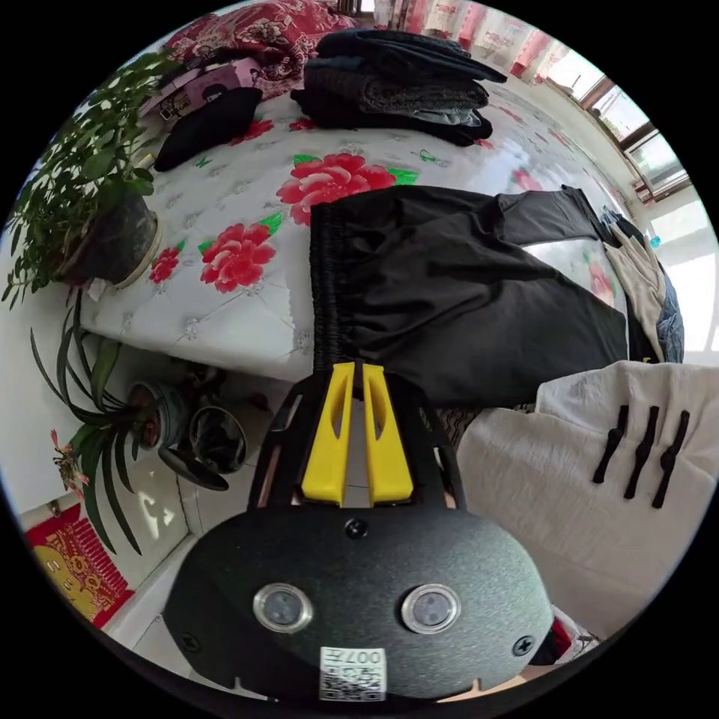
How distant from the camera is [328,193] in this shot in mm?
309

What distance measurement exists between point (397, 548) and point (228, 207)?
0.52 m

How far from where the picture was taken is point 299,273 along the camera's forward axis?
11.81 inches

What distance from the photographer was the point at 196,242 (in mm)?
290

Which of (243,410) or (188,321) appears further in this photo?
(243,410)

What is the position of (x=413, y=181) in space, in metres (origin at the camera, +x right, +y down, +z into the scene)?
(0.103, -0.371, 0.323)

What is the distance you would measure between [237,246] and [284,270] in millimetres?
115

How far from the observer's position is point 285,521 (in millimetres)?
47

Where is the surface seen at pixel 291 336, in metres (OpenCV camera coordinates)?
(-0.102, -0.041, 0.294)

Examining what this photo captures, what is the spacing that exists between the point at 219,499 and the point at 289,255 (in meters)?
1.62

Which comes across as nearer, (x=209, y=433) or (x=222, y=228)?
(x=222, y=228)

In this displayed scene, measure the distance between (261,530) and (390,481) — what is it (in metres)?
0.04

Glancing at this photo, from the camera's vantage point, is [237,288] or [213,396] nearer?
[237,288]

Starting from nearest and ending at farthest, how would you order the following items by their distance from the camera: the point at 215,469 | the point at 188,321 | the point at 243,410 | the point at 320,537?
the point at 320,537 → the point at 188,321 → the point at 215,469 → the point at 243,410

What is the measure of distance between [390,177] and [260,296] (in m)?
0.35

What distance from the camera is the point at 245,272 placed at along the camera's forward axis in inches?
11.56

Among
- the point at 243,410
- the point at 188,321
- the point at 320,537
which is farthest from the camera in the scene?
the point at 243,410

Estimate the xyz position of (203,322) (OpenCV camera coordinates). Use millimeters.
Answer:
(-259, -70, 282)

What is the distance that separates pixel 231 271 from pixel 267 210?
0.449ft

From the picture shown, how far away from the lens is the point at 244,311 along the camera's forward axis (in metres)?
0.29

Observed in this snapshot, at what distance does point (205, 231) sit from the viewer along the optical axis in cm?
29.3

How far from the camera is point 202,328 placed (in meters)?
0.28

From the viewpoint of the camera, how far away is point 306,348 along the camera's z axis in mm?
295
